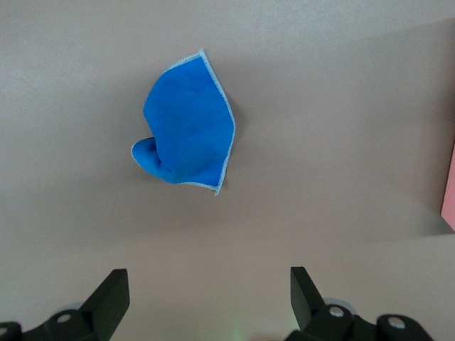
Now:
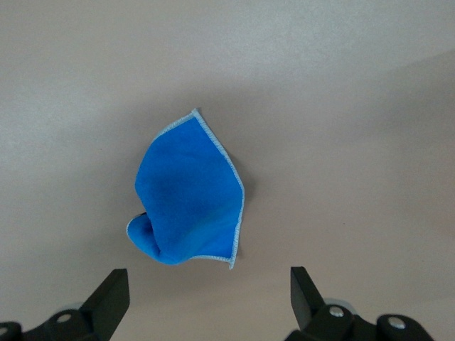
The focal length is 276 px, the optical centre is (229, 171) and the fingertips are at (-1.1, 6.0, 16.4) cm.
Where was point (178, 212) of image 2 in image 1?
[179, 133]
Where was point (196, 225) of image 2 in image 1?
[192, 147]
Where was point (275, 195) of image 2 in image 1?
[261, 135]
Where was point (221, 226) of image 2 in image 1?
[212, 157]
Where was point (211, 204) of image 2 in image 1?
[206, 131]
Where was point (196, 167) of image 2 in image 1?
[197, 100]
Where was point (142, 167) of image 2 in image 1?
[151, 94]
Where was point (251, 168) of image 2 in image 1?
[243, 110]
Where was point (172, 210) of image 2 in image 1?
[174, 131]
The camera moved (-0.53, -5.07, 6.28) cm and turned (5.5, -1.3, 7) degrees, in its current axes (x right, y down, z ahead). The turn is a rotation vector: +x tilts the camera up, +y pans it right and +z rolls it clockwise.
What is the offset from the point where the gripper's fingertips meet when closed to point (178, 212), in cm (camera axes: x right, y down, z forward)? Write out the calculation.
Same point in image 1: (179, 133)
Lens distortion: small
Without the rotation = (179, 133) rotated by (-5.5, 1.3, -7) degrees = (183, 166)
Shift in y = 166 - 212 = -46 px
Pixels from centre = 166 - 171 = -5 px
Depth = (focal length * move down - pixels from centre * move ahead) / shift = (276 * (-5.07) - (-5) * 6.28) / (-46) = (-1399.32 - (-31.4)) / (-46) = -1367.92 / (-46) = 29.7 cm
Right of the camera = (x - centre x) * depth / focal length = (178 - 229) * 29.7 / 276 = -5.5 cm
Down from the camera = (y - centre y) * depth / focal length = (212 - 171) * 29.7 / 276 = 4.4 cm
From the fingertips = (right, down, depth) - fingertips = (-5.5, 4.4, 29.7) - (-1.1, 6.0, 16.4) = (-4.4, -1.6, 13.3) cm
Between the fingers? no
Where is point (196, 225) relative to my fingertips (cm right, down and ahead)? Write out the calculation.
Same point in image 1: (192, 147)
Lens distortion: small
Without the rotation = (192, 147) rotated by (-5.5, 1.3, -7) degrees = (197, 178)
Shift in y = 178 - 225 = -47 px
Pixels from centre = 178 - 171 = 7 px
Depth = (focal length * move down - pixels from centre * move ahead) / shift = (276 * (-5.07) - 7 * 6.28) / (-47) = (-1399.32 - 43.96) / (-47) = -1443.28 / (-47) = 30.7 cm
Right of the camera = (x - centre x) * depth / focal length = (196 - 229) * 30.7 / 276 = -3.7 cm
Down from the camera = (y - centre y) * depth / focal length = (225 - 171) * 30.7 / 276 = 6.0 cm
From the fingertips = (right, down, depth) - fingertips = (-3.7, 6.0, 30.7) - (-1.1, 6.0, 16.4) = (-2.6, 0.0, 14.3) cm
Between the fingers? no
